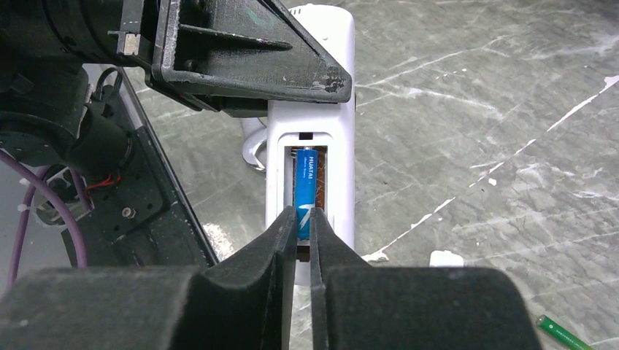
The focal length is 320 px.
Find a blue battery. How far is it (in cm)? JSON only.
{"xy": [306, 154], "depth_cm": 15.1}
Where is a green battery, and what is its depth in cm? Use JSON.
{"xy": [563, 335], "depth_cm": 23.4}
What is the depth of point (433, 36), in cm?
36.0
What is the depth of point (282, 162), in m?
0.153
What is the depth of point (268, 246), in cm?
9.4
